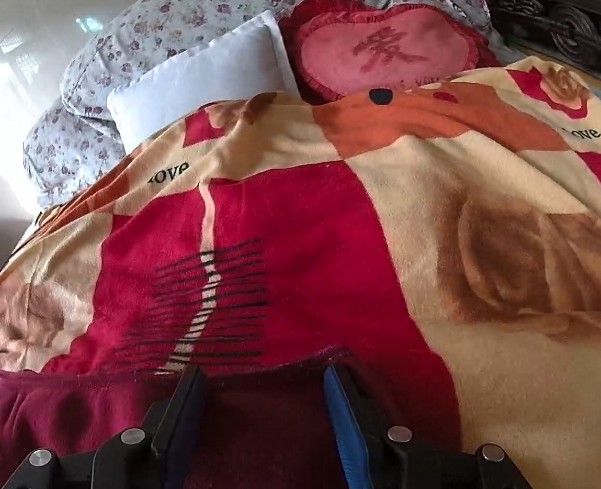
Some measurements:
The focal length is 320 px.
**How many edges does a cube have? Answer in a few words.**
It has twelve edges.

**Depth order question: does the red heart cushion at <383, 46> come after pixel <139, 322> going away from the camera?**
Yes.

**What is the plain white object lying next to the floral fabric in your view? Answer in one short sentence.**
It is a white pillow.

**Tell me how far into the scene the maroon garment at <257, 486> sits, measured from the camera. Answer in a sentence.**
The depth is 81 mm.

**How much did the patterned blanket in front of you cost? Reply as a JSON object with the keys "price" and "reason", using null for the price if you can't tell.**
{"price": null, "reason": "I can't tell what the blanket cost from the photo."}

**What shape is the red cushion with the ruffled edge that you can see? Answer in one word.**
Heart

